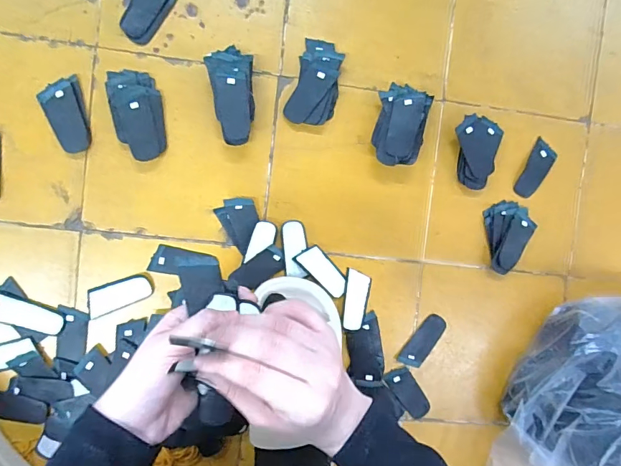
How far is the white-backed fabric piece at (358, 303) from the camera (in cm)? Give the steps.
Endpoints: (359, 271), (353, 331)
True size: about 7.3 cm
Apparent size = sqrt((359 - 353)^2 + (331 - 271)^2) = 60 px
Focal length: about 410 px
Distance from the camera = focal length * true size / apparent size = 410 * 7.3 / 60 = 49.9 cm
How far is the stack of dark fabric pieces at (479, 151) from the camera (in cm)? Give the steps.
Endpoints: (484, 116), (466, 187)
True size: about 9.0 cm
Apparent size = sqrt((484 - 466)^2 + (187 - 116)^2) = 73 px
Distance from the camera = focal length * true size / apparent size = 410 * 9.0 / 73 = 50.5 cm
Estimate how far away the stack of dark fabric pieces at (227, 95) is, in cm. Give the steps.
Endpoints: (225, 48), (246, 142)
True size: about 10.6 cm
Apparent size = sqrt((246 - 225)^2 + (142 - 48)^2) = 96 px
Distance from the camera = focal length * true size / apparent size = 410 * 10.6 / 96 = 45.3 cm
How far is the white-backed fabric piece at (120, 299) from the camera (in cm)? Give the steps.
Endpoints: (87, 306), (152, 283)
True size: about 7.9 cm
Apparent size = sqrt((152 - 87)^2 + (306 - 283)^2) = 69 px
Distance from the camera = focal length * true size / apparent size = 410 * 7.9 / 69 = 46.9 cm
